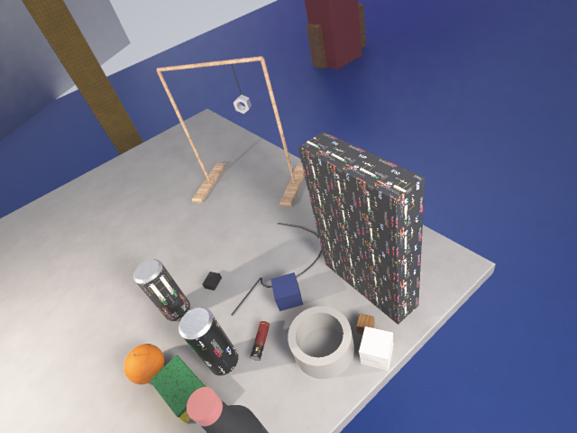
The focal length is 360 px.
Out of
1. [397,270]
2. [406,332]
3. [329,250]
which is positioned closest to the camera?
[397,270]

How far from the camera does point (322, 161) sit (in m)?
0.505

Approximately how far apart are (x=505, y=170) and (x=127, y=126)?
2294mm

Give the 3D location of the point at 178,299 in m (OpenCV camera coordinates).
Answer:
(-0.206, 0.157, 0.683)

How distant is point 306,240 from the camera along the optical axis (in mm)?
787

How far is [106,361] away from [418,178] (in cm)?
63.5

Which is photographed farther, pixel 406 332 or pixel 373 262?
pixel 406 332

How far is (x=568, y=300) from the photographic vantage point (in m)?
1.246

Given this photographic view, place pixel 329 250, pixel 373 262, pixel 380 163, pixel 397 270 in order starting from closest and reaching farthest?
pixel 380 163 < pixel 397 270 < pixel 373 262 < pixel 329 250

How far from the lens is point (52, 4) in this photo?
1954 mm

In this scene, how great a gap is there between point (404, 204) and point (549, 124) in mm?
2010

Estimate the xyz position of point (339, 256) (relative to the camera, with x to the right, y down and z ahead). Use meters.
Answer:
(0.091, 0.071, 0.645)

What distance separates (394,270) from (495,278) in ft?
3.521

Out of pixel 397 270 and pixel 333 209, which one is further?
pixel 333 209

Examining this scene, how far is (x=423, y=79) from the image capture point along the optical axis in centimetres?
258.2

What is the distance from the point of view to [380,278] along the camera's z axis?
56.2 cm

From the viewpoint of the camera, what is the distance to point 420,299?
62.9 cm

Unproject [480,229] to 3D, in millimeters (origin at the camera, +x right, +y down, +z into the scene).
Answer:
(814, 56, 1541)

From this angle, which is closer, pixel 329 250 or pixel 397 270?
pixel 397 270

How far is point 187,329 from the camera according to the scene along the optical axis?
528 millimetres

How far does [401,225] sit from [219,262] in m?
0.460

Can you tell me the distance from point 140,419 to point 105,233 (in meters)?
0.531

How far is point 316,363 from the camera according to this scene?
1.766 feet
